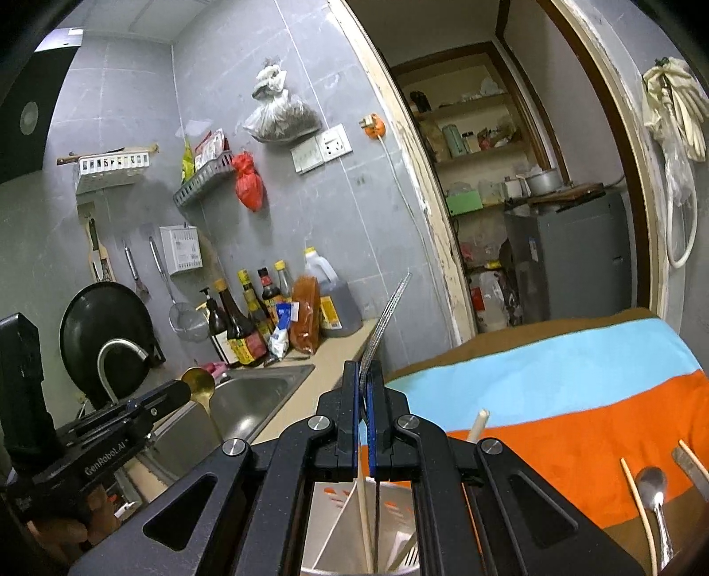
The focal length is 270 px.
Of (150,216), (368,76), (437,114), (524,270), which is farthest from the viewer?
(437,114)

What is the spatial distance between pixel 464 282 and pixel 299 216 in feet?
1.656

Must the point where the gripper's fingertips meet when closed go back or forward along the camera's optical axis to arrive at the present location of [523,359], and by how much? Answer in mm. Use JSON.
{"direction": "forward", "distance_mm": 214}

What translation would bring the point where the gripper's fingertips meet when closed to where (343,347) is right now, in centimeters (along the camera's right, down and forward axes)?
(-3.6, 8.4, 54.8)

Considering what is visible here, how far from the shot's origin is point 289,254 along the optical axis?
0.814m

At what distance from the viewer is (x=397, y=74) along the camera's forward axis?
4.783 feet

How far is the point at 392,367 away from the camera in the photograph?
0.829m

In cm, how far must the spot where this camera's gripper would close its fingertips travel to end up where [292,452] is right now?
6.9

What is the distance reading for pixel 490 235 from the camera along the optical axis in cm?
174.0

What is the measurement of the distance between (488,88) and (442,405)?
2.053 meters

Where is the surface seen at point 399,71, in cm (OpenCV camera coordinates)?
(30.4, -162.3, 142.5)

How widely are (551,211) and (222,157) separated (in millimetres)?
1184

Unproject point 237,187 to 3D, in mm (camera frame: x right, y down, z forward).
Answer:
(-355, -330, 705)

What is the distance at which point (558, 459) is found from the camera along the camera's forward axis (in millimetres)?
182

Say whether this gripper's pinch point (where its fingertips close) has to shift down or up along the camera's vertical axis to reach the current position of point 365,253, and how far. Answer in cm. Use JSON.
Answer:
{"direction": "up", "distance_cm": 16.1}

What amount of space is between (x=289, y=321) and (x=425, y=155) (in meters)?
0.582

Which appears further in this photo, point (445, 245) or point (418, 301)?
point (418, 301)

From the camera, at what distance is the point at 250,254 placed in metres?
0.866

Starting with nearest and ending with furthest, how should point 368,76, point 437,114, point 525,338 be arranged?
1. point 525,338
2. point 368,76
3. point 437,114

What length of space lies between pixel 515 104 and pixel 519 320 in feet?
4.847

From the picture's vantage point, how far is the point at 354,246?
736 mm

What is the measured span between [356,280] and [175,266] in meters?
0.562

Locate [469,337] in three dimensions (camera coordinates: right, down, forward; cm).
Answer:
(32.2, 11.0, 73.0)

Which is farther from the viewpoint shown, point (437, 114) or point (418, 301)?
point (437, 114)

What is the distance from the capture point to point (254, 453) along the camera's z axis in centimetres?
6.6

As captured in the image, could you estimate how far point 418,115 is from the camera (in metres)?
1.540

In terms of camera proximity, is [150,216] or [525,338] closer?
[525,338]
